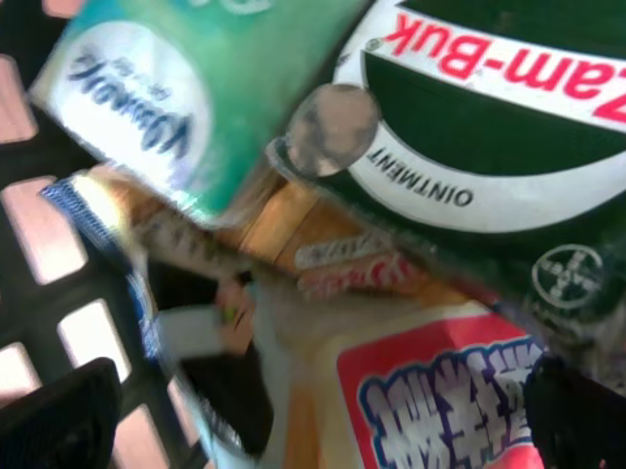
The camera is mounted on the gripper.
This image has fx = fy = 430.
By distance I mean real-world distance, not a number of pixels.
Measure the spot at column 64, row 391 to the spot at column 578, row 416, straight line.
around 9.3 centimeters
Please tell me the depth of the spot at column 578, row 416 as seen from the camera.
around 7.3 centimeters
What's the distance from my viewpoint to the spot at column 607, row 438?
around 6.5 centimeters
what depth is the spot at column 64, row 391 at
around 8.0 centimeters
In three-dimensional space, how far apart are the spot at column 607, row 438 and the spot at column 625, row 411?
around 0.6 centimeters
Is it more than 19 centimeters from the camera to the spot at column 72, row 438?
no
